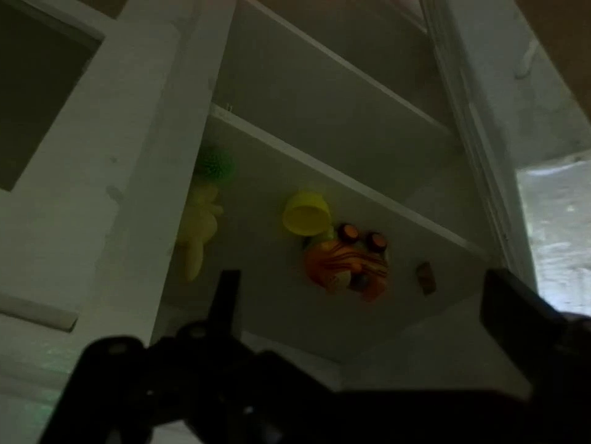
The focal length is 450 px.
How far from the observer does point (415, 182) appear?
0.938 m

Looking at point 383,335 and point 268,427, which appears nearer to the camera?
point 268,427

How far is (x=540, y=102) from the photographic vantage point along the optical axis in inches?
6.82

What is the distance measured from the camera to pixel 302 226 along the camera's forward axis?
56.1 cm

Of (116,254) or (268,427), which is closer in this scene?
(268,427)

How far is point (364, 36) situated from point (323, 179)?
1.940 ft

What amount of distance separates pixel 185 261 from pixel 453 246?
0.363 m

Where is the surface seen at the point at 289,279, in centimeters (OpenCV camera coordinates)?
(-1.0, 8.9, 70.1)

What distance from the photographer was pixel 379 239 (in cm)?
60.8

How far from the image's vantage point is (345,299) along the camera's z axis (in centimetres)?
73.8

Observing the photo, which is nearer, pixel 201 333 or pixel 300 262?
pixel 201 333

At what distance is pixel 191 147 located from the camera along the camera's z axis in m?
0.383

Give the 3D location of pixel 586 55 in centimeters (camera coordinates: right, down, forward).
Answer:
(66.3, -38.1, 106.1)

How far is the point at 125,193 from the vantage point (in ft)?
0.987

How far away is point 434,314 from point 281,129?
428 millimetres

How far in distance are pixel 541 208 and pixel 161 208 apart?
248 millimetres

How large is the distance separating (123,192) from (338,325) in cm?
58.0

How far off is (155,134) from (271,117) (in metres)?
0.491

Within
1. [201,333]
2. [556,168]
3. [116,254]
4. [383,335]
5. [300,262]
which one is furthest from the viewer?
[383,335]

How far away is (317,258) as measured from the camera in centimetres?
59.3

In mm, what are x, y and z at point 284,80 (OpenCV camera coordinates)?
(-20, -242, 774)

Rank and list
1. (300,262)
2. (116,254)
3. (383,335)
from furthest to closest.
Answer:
(383,335)
(300,262)
(116,254)

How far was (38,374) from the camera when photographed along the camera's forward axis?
0.763 feet
